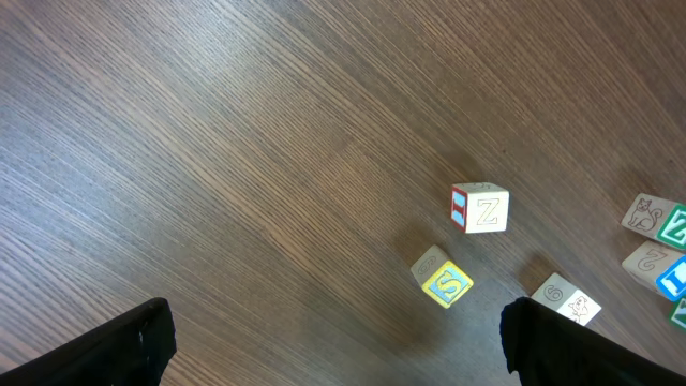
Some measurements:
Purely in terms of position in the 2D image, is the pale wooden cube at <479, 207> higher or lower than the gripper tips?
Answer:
higher
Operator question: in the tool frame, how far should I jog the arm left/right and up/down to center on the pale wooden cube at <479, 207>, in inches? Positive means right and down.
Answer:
(+3.7, +1.7)
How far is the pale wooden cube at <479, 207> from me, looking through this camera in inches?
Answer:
9.6
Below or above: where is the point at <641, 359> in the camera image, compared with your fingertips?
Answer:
below
